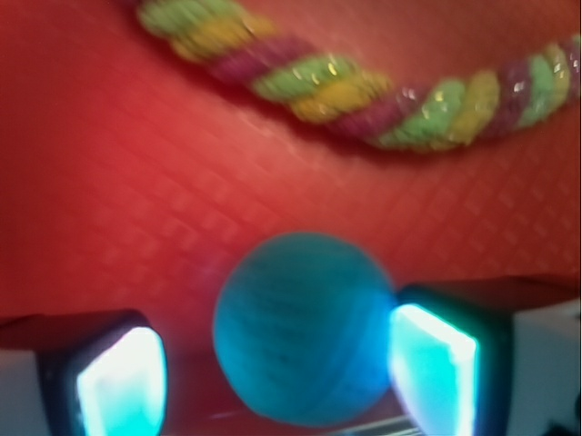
Estimate how far from the lens the point at (x=241, y=121) is.
7.8 centimetres

Checking: how far is the point at (x=241, y=121) from the point at (x=212, y=106)?
0.9 centimetres

What is the Euclidean distance between the point at (x=414, y=267) and the point at (x=29, y=174)?
11.0 centimetres

How much distance separates the camera from the point at (x=212, y=106)?
7.8 centimetres

The point at (x=502, y=42) is how far from the point at (x=489, y=139)?
2.9 centimetres

In this picture, how far from the camera is the point at (x=502, y=42)?
7.7 centimetres

